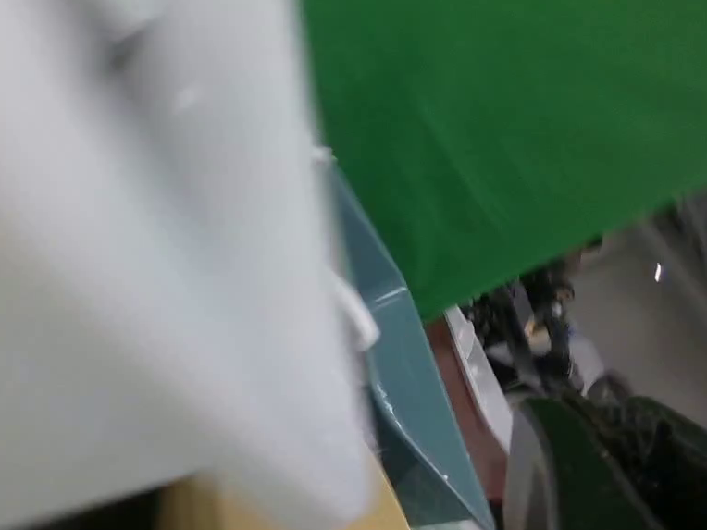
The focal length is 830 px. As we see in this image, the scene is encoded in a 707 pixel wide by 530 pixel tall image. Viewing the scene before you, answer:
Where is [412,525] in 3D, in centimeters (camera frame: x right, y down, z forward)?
(4.4, 20.0, 65.2)

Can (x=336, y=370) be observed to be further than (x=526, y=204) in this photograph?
No

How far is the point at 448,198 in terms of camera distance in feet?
2.90

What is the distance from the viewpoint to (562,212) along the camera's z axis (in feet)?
2.89

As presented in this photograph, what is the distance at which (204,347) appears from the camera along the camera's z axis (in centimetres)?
16.2

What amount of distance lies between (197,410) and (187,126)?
0.658 ft

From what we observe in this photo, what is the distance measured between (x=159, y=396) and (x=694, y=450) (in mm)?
95

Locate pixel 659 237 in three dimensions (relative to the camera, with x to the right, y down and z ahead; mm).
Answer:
(1564, -145, 4484)

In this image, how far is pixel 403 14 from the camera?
73.3cm

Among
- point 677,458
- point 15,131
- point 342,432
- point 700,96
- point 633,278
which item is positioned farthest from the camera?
point 633,278

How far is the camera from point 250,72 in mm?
352

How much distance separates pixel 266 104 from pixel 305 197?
0.06 metres

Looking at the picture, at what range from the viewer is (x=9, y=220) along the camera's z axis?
0.415 feet

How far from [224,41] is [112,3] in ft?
0.22

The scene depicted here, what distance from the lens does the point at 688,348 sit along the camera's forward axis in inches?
181.52

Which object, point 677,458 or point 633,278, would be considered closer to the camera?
point 677,458

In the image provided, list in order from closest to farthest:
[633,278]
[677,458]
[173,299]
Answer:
1. [677,458]
2. [173,299]
3. [633,278]

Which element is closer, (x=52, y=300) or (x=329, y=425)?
(x=52, y=300)

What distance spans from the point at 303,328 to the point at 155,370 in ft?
0.31

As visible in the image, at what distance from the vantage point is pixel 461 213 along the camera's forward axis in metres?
0.90

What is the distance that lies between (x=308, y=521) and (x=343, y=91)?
0.63m

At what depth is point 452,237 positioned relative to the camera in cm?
92.1

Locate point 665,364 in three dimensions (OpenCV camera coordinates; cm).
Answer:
(164.5, 52.9, 463.6)
